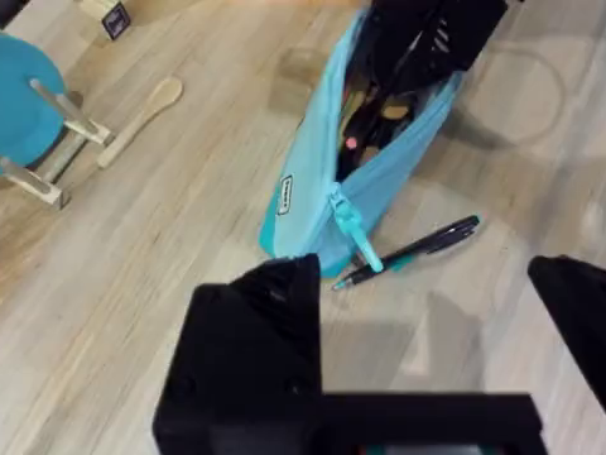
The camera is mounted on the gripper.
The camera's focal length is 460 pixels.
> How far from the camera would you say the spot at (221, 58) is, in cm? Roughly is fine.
47 cm
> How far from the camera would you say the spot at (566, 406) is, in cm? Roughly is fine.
37 cm
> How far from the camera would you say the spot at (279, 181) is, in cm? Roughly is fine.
42 cm
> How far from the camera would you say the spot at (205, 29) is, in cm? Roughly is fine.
48 cm
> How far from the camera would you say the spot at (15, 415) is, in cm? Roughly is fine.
38 cm
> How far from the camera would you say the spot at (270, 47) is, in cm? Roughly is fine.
47 cm
